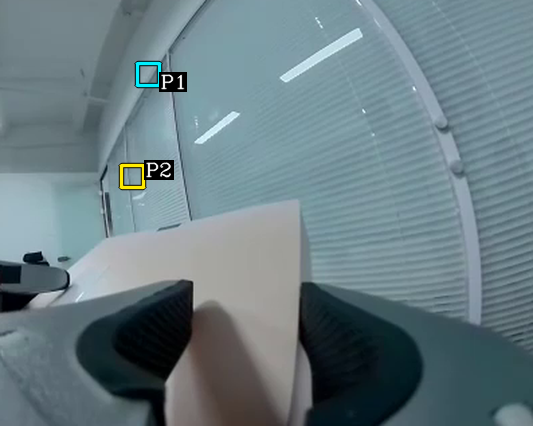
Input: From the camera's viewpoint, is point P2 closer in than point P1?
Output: no
